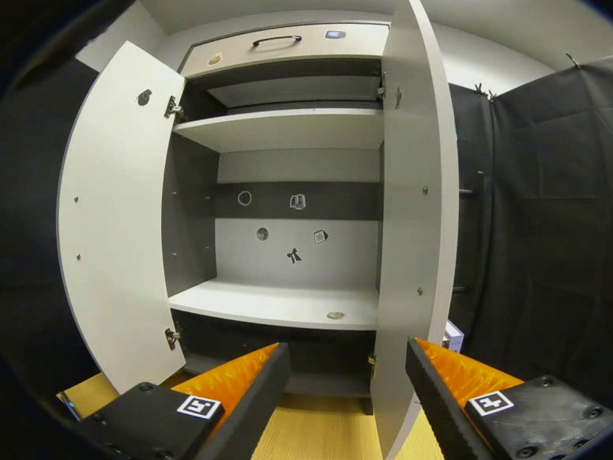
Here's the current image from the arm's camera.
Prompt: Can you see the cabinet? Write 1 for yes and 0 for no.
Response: 1

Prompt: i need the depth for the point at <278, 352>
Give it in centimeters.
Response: 13.2 centimetres

